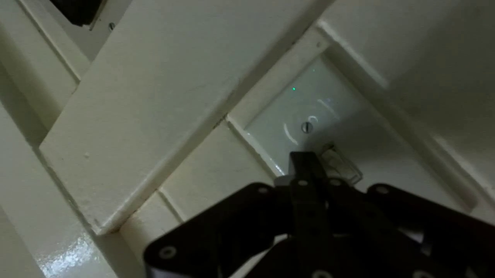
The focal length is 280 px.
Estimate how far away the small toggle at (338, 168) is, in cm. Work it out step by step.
Actual size ≈ 2.5 cm
Endpoints: (322, 152), (354, 184)
Size in the image = sqrt((354 - 322)^2 + (184 - 152)^2) = 45 px
Distance from the camera = focal length * actual size / size in the image = 280 * 2.5 / 45 = 15.6 cm
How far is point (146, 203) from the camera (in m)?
0.230
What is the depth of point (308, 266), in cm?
7.2
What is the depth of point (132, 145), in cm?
20.7
